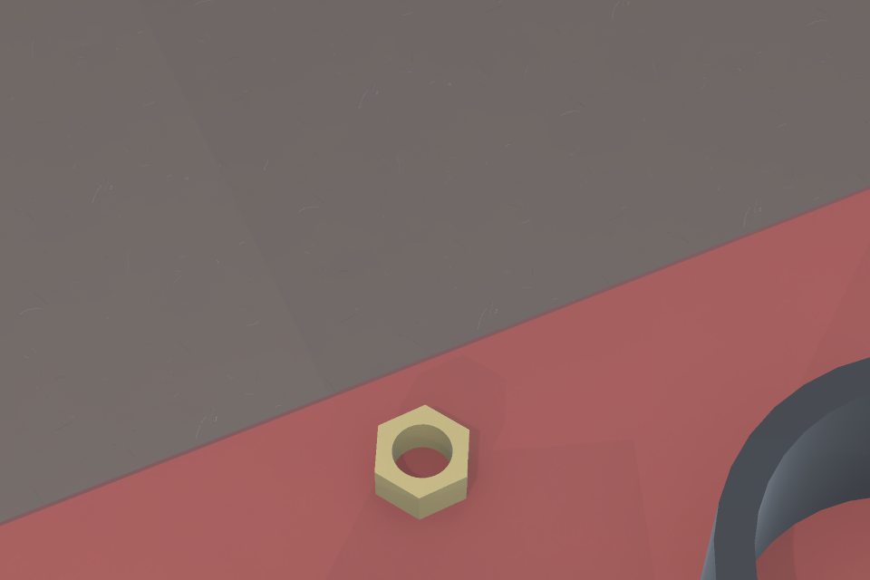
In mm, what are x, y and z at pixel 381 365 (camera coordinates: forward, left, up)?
(1508, 37, -51)

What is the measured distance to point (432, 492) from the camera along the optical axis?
460 mm

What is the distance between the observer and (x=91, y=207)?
5.173 feet

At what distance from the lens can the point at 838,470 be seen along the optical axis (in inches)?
17.91

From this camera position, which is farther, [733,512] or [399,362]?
[399,362]

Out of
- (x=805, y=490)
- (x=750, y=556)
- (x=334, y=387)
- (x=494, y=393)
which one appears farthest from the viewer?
(x=334, y=387)

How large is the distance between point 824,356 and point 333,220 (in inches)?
43.12

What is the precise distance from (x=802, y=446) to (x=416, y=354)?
108.5cm

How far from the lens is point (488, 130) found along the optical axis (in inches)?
63.52

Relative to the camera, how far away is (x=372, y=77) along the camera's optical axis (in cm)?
163.9

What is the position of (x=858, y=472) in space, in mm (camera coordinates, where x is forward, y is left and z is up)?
(459, -87, -38)

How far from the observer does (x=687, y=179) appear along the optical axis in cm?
159.0

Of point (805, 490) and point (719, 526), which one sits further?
point (805, 490)

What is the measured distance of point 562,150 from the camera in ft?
5.261

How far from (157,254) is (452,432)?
1.108m

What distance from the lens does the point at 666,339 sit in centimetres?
49.2
